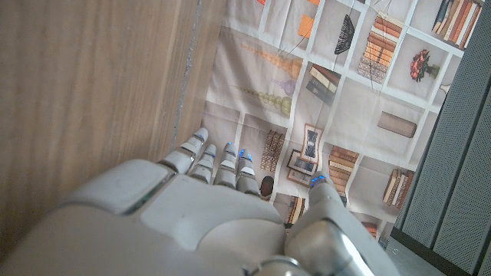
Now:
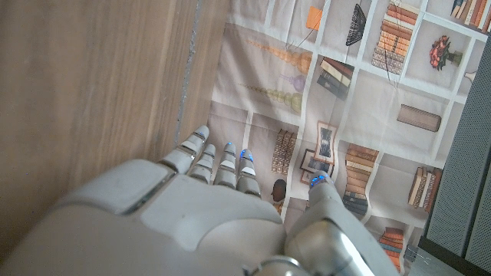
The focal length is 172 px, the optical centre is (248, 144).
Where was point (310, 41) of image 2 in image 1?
[301, 48]
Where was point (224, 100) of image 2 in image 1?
[218, 101]
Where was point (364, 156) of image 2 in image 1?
[345, 157]
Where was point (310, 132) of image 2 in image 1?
[297, 133]
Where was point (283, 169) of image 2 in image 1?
[271, 166]
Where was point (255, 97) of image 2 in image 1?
[247, 99]
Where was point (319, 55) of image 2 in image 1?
[309, 62]
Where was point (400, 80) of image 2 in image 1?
[382, 89]
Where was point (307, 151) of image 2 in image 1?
[293, 151]
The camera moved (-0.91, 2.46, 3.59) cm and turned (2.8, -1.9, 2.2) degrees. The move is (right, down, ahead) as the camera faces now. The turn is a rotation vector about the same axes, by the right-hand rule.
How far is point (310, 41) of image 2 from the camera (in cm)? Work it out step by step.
In image 1: (301, 48)
Lens distortion: small, but non-square pixels can throw off triangulation
Depth by eye ~ 50.7 cm
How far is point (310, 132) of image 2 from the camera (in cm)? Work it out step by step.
In image 1: (297, 133)
Lens distortion: small
Without the rotation = (297, 133) rotated by (-2.8, 1.9, -2.2) degrees = (303, 139)
Parallax in x = 303 - 310 = -7 px, too small to triangulate
Depth by eye ~ 53.5 cm
